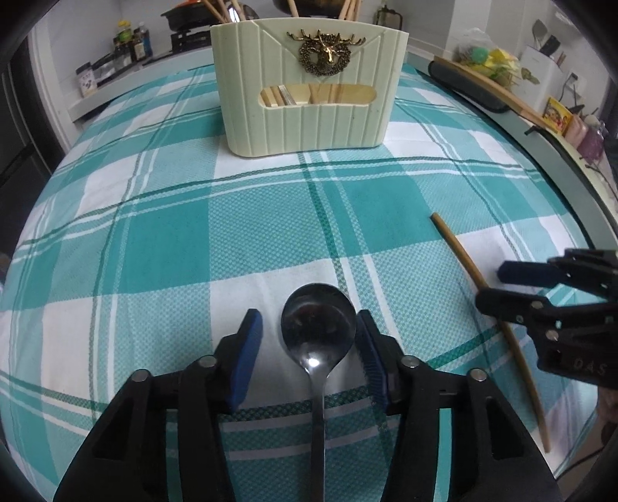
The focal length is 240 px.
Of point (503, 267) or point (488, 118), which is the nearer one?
point (503, 267)

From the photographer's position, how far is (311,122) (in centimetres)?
18.0

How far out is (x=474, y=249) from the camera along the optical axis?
0.506 feet

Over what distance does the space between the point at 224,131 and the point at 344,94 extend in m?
0.139

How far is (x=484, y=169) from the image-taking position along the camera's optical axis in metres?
0.219

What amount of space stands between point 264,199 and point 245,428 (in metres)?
0.149

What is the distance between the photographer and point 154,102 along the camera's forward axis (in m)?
0.310

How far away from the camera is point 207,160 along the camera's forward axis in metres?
0.198

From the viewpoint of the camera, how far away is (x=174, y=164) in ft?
0.643

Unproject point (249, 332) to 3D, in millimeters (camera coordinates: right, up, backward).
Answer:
(-24, -33, -96)

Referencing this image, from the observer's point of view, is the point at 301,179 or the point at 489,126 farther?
the point at 489,126

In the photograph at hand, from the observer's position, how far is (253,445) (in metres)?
0.088

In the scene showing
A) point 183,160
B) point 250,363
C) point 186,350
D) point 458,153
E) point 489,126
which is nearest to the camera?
point 250,363

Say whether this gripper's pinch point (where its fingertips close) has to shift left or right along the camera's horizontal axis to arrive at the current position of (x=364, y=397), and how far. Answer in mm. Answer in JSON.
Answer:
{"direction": "right", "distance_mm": 29}

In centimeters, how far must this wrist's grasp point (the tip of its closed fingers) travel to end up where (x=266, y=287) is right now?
2.8

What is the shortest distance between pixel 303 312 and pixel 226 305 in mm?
48

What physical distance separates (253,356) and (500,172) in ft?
1.117

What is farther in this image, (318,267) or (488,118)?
(488,118)

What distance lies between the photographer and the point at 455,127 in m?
0.273

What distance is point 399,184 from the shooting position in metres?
0.187

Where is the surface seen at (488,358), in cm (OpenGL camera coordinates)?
(11.7, -6.6, -11.0)

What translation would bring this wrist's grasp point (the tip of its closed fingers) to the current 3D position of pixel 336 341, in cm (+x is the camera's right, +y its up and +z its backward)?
(1.4, -0.4, 2.8)

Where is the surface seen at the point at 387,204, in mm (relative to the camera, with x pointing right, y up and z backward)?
(62, 39, -172)

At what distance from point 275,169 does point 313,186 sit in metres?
0.039

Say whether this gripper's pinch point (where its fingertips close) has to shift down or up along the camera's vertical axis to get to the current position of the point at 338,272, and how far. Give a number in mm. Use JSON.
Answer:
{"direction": "up", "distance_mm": 25}

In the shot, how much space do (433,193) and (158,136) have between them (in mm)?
318

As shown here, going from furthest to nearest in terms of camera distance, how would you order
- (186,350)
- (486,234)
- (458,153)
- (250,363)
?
(458,153) → (486,234) → (186,350) → (250,363)
